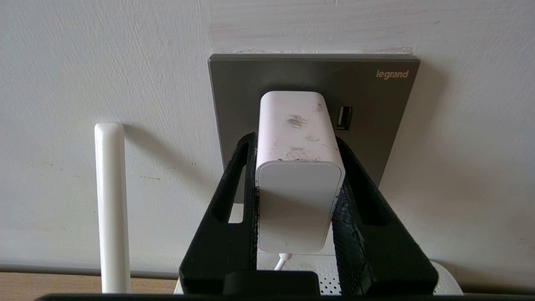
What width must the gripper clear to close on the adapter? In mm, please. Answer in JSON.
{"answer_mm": 30}

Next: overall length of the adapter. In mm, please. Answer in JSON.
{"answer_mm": 71}

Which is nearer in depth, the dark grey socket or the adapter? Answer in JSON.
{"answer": "adapter"}

